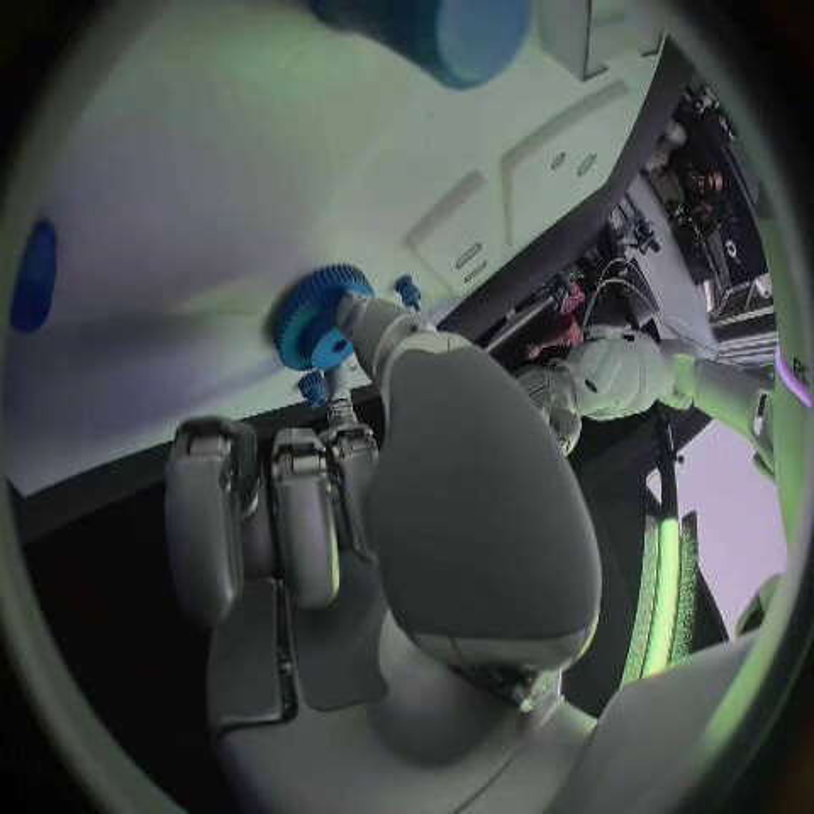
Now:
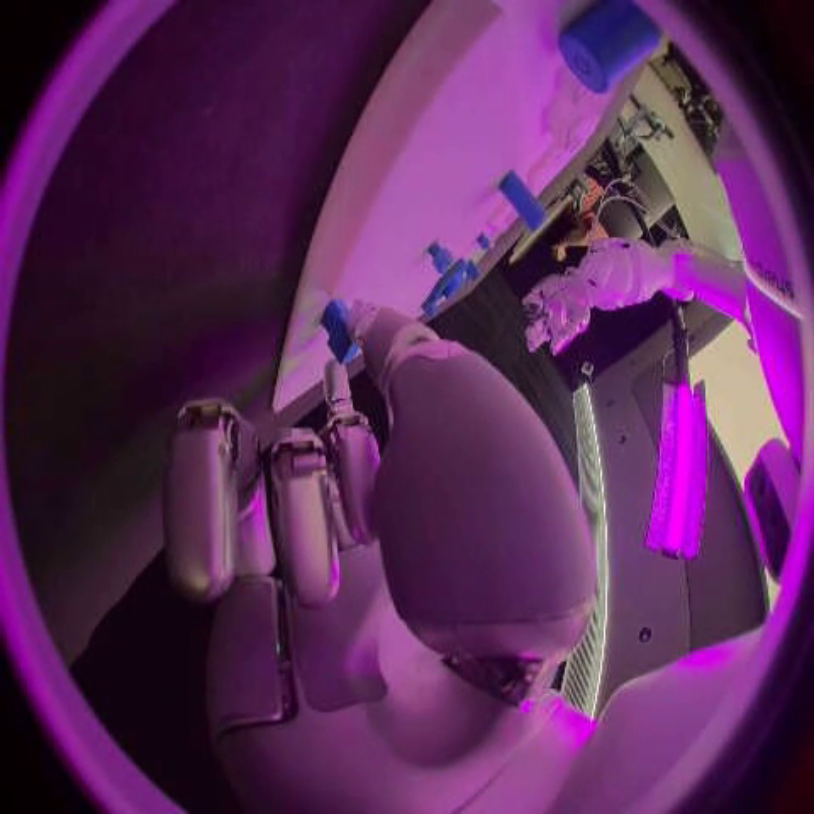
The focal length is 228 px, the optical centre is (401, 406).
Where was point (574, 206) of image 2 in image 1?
[554, 307]
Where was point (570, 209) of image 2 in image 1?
[550, 311]
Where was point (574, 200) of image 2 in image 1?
[555, 302]
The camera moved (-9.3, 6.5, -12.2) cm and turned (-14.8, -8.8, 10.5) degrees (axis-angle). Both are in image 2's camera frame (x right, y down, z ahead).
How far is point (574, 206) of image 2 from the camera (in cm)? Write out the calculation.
In image 1: (554, 307)
Lens distortion: too large to triangulate
Depth ~ 103.2 cm
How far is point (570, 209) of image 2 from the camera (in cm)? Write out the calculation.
In image 1: (550, 311)
Lens distortion: too large to triangulate
Depth ~ 109.5 cm
